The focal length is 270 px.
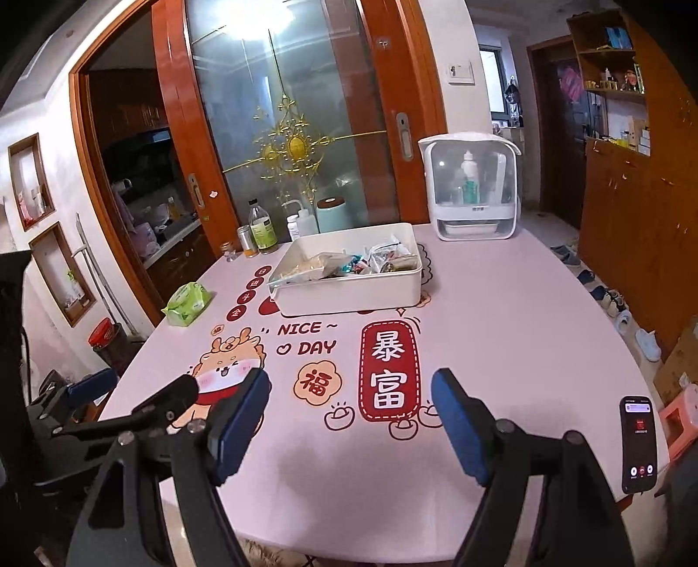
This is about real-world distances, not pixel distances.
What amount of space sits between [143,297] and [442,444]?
159.6cm

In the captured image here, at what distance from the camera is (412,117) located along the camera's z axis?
66.2 centimetres

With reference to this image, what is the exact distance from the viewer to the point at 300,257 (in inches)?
28.12

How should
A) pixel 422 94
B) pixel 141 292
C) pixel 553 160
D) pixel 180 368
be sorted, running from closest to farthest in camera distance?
pixel 180 368, pixel 422 94, pixel 141 292, pixel 553 160

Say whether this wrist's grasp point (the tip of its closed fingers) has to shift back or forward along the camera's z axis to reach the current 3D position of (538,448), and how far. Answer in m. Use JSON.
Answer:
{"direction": "back", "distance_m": 0.068}

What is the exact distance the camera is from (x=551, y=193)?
2.40 meters

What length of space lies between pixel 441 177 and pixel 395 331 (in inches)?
17.04

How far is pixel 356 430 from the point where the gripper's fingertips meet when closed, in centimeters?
24.7

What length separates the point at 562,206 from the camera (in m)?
2.25

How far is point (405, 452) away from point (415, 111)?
854 mm

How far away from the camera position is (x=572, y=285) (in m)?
0.46

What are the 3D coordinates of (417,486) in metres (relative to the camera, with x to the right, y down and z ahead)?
(0.079, 0.220, 0.251)

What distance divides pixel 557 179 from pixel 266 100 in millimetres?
3248

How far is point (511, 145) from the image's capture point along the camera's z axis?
51.3 cm

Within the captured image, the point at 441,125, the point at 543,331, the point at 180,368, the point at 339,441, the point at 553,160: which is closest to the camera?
the point at 339,441

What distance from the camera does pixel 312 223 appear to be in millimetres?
810

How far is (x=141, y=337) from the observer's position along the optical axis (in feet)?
4.53

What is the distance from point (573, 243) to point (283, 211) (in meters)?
2.61

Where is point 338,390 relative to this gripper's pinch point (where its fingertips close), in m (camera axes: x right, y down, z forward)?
(-0.018, 0.102, 0.265)

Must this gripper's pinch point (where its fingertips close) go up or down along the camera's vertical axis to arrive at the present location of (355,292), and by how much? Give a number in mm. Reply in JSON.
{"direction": "up", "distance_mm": 52}

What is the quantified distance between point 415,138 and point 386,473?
2.780 ft

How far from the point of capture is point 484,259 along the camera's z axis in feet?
1.99

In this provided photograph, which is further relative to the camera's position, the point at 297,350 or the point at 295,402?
the point at 297,350

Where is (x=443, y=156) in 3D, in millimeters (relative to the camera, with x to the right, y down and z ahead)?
(243, -376, 594)

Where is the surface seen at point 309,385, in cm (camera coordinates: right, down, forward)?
(-6.4, 13.7, 41.1)

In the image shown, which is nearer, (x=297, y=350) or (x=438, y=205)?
(x=297, y=350)
